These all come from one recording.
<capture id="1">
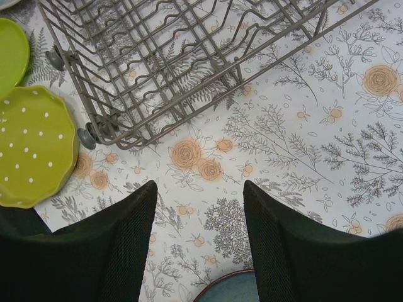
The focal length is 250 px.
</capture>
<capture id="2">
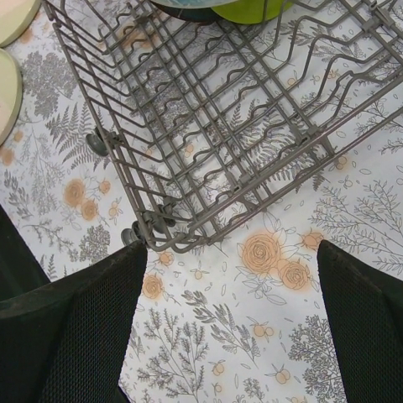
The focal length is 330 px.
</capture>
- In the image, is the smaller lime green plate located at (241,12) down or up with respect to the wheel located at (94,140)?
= up
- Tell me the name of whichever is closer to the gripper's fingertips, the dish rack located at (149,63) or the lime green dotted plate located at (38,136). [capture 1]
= dish rack
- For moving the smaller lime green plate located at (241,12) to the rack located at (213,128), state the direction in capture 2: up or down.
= down
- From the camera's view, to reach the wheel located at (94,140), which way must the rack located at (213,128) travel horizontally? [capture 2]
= left
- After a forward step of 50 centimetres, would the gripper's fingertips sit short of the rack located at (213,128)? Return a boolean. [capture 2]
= False
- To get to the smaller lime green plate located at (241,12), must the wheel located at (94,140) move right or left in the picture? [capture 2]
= right
